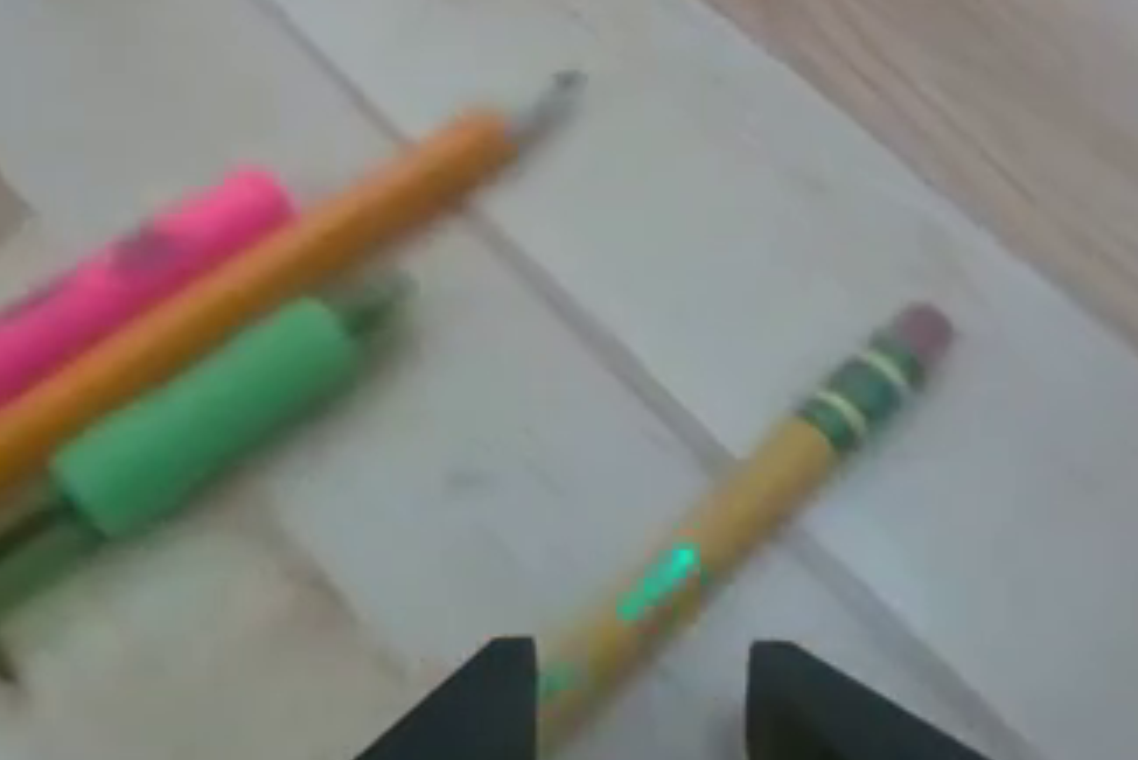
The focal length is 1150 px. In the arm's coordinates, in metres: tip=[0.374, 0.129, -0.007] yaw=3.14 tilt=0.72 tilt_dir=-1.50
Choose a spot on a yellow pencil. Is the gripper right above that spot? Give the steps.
Yellow pencil: at (761, 499)
Where the gripper would land: (644, 699)
Error right in the picture ≈ 0.013 m
Error up in the picture ≈ 0.022 m
Picture right, in the arm's axes = (cos(yaw), sin(yaw)) = (cos(3.14), sin(3.14)) = (-1.000, 0.002)
Picture up, in the arm's axes = (-sin(yaw), cos(yaw)) = (-0.002, -1.000)
Move = error right × picture right + error up × picture up = 0.013 × (-1.000, 0.002) + 0.022 × (-0.002, -1.000) = (-0.013, -0.022) m
Target = tip + move = (0.374, 0.129) + (-0.013, -0.022) = (0.361, 0.107) m
Length of the move = √((-0.013)² + (-0.022)²) = 0.026 m
Lined up (within 0.02 m)? 0.026 ≥ 0.02, so no
